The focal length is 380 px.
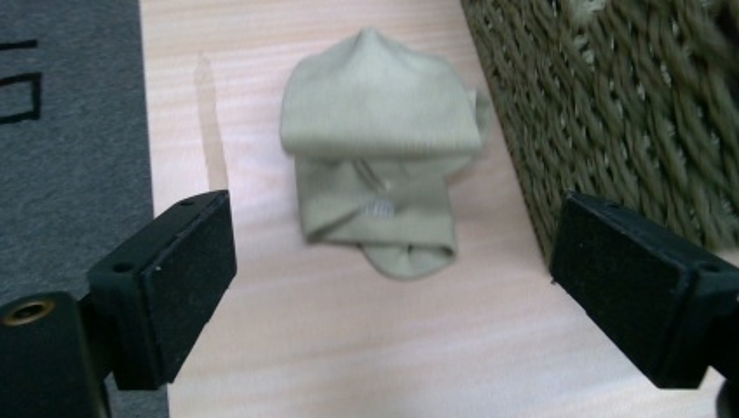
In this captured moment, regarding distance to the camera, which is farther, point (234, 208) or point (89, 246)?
point (89, 246)

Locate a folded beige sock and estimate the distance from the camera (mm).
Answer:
[377, 171], 182 mm

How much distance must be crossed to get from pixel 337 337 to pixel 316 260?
3.7cm

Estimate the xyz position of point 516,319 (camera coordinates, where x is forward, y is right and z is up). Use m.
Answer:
(0.182, 0.072, -0.054)

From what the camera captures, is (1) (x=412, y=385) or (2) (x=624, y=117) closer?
(2) (x=624, y=117)

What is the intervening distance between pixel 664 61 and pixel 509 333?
126 mm

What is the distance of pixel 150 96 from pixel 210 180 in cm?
5.8

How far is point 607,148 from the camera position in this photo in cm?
14.0

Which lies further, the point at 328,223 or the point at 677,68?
the point at 328,223

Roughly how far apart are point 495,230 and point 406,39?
121 mm

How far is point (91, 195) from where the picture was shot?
2.618 ft

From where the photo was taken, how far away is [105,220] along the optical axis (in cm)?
78.7

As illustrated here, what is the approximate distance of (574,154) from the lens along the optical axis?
0.16 meters

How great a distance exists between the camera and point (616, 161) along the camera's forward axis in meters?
0.14

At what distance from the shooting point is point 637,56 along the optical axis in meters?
0.12

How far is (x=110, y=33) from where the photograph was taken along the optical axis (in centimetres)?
90.1

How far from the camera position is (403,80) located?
0.514 ft

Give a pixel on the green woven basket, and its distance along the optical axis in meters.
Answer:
[628, 96], 0.126 meters

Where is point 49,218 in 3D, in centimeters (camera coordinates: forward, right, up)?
(78.0, -66.3, -2.2)
